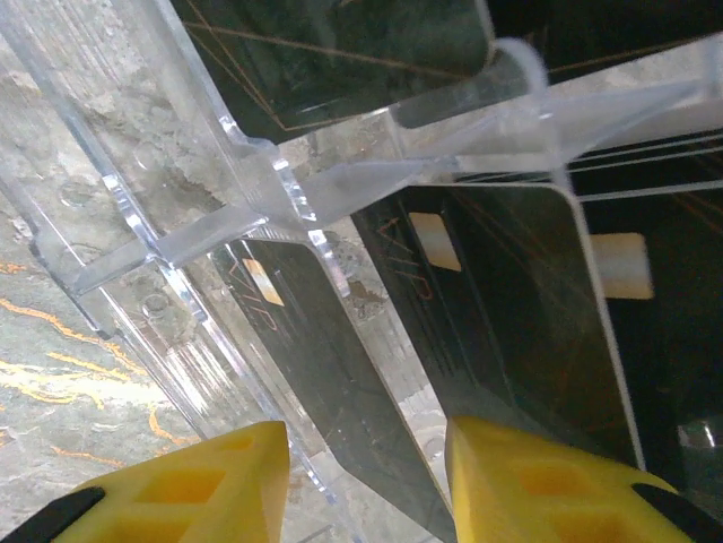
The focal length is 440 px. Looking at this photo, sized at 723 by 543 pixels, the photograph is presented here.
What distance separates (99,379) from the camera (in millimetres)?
132

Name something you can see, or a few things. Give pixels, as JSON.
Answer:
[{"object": "clear rack", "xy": [215, 204]}, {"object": "credit cards", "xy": [329, 395]}]

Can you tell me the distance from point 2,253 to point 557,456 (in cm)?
13.8

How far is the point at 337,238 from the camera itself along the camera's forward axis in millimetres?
142

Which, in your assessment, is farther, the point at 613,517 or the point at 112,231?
the point at 112,231

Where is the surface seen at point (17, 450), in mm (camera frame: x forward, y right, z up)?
(130, -103, -53)

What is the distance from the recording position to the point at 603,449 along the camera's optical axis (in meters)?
0.072

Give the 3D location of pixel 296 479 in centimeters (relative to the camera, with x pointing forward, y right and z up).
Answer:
(16.7, -2.5, -7.9)

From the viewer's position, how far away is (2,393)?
0.124 meters

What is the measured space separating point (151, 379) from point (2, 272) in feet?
0.162

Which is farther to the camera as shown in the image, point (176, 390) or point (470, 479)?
point (176, 390)

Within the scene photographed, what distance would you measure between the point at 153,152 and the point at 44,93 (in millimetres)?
27

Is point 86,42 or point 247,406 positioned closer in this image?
point 86,42

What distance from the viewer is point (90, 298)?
0.124 metres

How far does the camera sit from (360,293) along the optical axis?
15.0cm

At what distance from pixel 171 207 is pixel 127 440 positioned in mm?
77

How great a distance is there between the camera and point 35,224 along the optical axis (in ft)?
0.377

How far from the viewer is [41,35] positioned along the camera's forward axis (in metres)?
0.104
